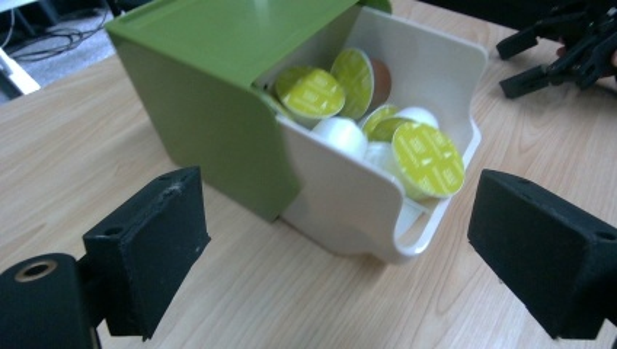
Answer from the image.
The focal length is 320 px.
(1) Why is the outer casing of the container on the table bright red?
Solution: The outer casing is actually green, not red.
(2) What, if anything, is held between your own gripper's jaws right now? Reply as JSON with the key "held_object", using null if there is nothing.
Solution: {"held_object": null}
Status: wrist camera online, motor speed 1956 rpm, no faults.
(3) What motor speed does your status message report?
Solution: The reported motor speed is 1956 rpm.
(4) Camera distance of the cream plastic drawer @ column 349, row 197?
Solution: That's 16.8 centimetres.
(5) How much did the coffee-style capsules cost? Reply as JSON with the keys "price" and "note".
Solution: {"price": null, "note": "I can't tell the price from the photo."}
(6) Tell me the distance from the camera to pixel column 73, row 220.
Solution: The camera is 25.8 centimetres from pixel column 73, row 220.
